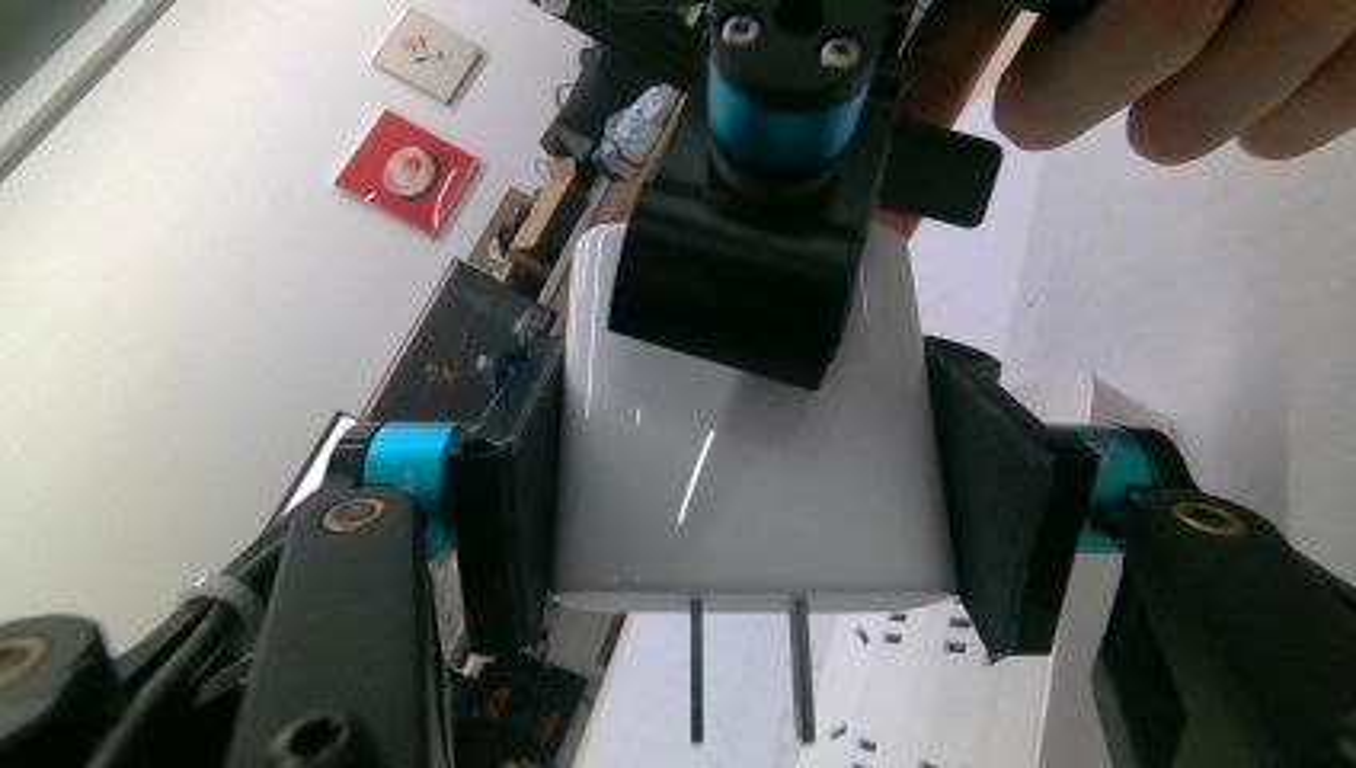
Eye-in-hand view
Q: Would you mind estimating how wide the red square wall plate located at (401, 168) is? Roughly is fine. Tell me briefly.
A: Probably around 19 in.
